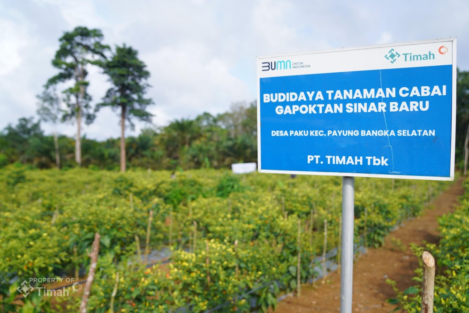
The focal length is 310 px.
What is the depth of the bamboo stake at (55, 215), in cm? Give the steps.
Opposite edges: (58, 205), (51, 224)
Physical size ≈ 35.1 cm
Size in pixels = √((58 - 51)² + (224 - 205)²) = 20 px
Distance from the camera = focal length · physical size / size in pixels = 310 · 35.1 / 20 = 544.0 cm
